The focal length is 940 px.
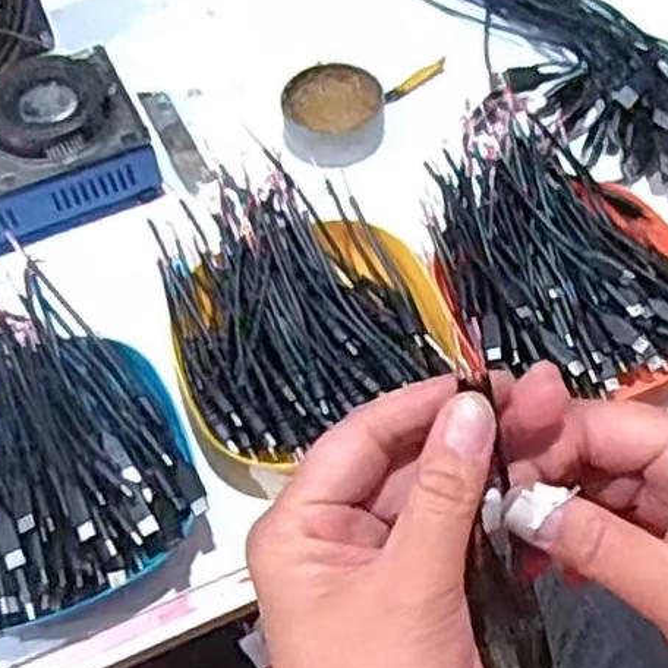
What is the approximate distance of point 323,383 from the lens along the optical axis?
1.528ft

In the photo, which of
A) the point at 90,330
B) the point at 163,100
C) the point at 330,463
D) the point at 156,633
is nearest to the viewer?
the point at 330,463

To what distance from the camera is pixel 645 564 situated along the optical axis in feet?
0.873

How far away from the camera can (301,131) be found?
0.587 metres

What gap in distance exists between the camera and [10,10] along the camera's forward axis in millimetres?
629

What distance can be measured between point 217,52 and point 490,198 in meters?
0.245

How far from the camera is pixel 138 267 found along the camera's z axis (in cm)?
51.0

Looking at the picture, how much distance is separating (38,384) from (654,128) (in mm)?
380

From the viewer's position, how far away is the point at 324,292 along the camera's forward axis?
0.493 metres

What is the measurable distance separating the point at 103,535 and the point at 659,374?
28.7 cm

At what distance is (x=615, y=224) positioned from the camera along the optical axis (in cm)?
51.5

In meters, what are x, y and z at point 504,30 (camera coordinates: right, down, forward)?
(0.117, -0.208, 0.646)

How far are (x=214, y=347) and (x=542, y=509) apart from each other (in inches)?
9.56

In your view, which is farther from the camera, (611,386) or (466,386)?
(611,386)

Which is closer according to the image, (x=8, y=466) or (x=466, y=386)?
(x=466, y=386)

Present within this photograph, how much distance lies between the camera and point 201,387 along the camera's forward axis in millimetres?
474

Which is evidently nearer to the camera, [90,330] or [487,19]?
[90,330]

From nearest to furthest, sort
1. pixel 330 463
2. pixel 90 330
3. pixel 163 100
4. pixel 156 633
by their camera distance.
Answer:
pixel 330 463 < pixel 156 633 < pixel 90 330 < pixel 163 100

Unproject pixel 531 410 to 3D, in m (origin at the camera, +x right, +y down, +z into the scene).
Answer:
(0.060, 0.023, 0.281)

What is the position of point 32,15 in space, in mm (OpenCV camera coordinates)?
(-196, -208, 640)

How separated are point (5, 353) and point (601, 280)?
304 mm

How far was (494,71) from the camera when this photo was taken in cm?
61.7

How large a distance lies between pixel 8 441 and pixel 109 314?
3.26 inches
